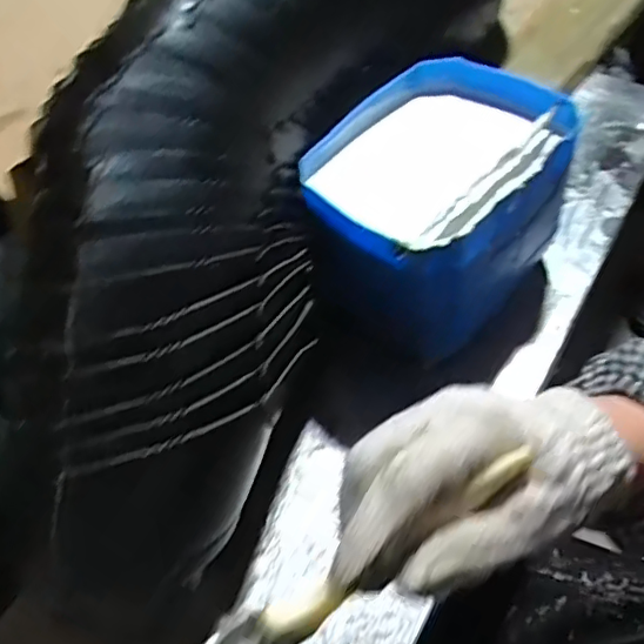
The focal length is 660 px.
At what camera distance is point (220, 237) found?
1.189 feet

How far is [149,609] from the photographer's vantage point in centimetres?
39.3

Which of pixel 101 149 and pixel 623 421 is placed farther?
pixel 101 149

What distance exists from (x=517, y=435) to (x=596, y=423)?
0.048m

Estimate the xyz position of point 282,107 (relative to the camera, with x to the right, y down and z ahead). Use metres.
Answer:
(-0.026, -0.144, 0.444)

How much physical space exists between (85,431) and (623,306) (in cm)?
125.4

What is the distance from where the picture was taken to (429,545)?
0.245 meters

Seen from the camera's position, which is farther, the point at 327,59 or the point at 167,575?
the point at 327,59

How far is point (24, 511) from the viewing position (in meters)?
0.396

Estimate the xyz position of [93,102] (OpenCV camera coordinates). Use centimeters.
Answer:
(-13.2, -12.7, 38.3)

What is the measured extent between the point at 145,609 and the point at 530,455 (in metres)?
0.259

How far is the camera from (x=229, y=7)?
0.428 metres

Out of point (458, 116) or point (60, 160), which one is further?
point (458, 116)

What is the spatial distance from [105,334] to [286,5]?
27.0 centimetres

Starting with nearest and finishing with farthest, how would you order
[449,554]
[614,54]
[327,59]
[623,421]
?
[449,554] < [623,421] < [327,59] < [614,54]

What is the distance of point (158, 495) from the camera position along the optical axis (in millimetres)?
425

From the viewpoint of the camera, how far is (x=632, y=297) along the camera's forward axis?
1325 mm

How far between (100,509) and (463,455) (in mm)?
266

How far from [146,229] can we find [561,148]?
0.278 metres

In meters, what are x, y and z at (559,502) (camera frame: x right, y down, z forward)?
(0.093, 0.071, 0.260)

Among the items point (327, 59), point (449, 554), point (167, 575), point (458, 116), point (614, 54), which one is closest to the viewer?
point (449, 554)

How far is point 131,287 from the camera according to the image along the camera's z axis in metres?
0.336

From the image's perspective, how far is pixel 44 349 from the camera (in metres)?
0.321
